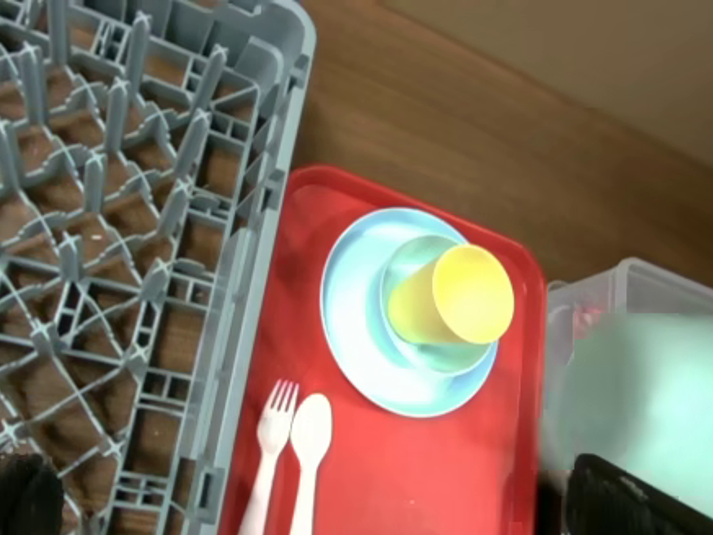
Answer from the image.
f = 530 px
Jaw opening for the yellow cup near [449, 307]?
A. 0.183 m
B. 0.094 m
B
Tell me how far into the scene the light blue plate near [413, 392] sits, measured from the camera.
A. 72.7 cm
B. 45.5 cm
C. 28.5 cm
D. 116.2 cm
B
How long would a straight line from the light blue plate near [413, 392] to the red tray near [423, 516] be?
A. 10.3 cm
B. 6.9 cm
A
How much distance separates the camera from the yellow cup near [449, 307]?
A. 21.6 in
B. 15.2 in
B
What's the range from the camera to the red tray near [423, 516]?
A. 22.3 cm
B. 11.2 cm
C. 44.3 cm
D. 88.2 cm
C
